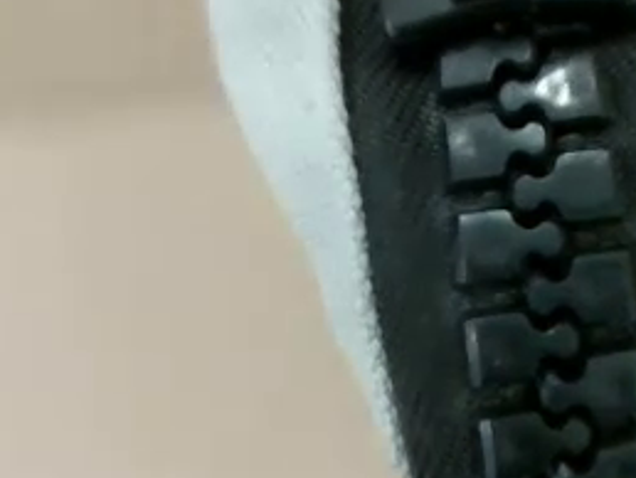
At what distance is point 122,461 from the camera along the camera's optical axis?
375mm

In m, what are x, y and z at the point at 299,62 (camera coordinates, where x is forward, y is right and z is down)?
(0.085, -0.002, -0.017)

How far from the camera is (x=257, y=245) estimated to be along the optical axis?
0.33 meters

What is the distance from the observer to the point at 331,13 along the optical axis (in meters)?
0.08

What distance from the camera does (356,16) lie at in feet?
0.27

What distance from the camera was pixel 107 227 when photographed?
345 millimetres

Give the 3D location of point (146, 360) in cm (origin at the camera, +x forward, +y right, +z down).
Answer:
(35.8, -7.0, 4.9)

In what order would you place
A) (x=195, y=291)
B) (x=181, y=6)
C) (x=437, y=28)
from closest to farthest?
(x=437, y=28) → (x=181, y=6) → (x=195, y=291)

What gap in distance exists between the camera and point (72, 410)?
373 mm

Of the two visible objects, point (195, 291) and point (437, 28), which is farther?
point (195, 291)

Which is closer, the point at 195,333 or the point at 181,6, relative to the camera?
the point at 181,6

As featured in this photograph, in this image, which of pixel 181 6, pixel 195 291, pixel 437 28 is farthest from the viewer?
pixel 195 291

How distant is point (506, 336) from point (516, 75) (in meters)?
0.02

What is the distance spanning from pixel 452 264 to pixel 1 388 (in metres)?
0.34

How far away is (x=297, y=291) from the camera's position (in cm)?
33.5

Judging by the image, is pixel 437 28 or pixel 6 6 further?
pixel 6 6

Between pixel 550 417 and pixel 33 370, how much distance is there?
0.33 metres

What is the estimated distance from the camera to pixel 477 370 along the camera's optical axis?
0.08 meters

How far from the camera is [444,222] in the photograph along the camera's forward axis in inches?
3.08

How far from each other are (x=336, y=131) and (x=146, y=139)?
0.26 metres

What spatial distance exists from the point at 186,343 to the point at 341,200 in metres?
0.28

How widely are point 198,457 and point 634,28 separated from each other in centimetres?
32.0

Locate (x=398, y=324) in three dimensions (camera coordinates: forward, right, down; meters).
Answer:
(0.080, 0.007, 0.008)
